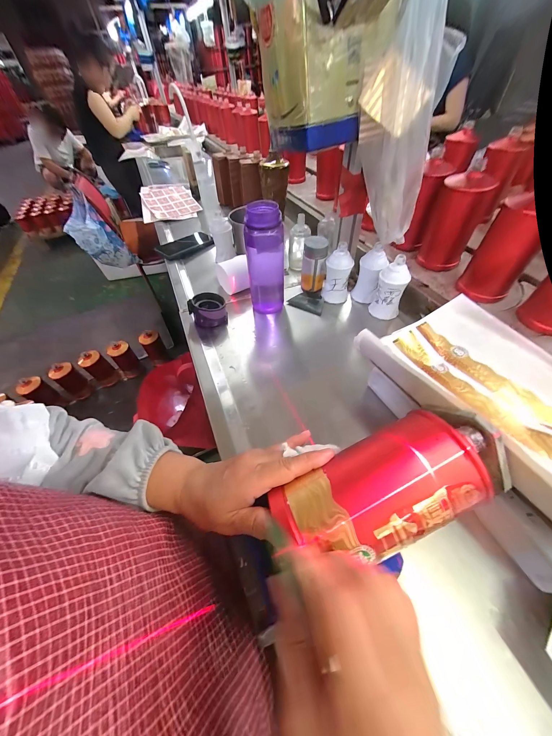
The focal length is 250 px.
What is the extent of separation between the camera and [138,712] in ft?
0.47

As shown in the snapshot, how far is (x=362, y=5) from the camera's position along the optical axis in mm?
279

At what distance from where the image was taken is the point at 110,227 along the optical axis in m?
1.14

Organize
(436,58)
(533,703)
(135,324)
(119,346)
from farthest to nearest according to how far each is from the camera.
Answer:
(135,324)
(119,346)
(436,58)
(533,703)

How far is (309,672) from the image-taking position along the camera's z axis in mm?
120

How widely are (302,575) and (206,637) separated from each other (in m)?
0.15

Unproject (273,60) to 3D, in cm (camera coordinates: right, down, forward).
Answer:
(-0.4, -43.7, 35.8)

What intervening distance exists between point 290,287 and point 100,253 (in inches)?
38.71

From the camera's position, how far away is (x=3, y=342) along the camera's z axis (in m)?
1.48

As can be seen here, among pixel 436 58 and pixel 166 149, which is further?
pixel 166 149

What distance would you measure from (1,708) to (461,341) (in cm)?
53.0

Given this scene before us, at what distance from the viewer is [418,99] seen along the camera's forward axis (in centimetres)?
33.4

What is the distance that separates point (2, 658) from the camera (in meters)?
0.11

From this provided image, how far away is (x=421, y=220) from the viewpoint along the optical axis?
61.1cm

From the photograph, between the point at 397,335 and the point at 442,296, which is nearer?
the point at 397,335

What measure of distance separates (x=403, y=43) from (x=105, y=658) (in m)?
0.64

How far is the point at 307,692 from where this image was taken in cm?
11.5

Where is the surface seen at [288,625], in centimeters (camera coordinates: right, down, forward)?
(0.7, 13.7, 13.4)

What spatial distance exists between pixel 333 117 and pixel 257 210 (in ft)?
0.51

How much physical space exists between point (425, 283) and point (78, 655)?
2.248 feet

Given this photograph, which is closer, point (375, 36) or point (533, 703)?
point (533, 703)

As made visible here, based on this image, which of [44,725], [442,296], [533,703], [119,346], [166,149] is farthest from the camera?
[166,149]

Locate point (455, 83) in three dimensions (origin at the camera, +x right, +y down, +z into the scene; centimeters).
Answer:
(94.1, -149.3, 132.0)
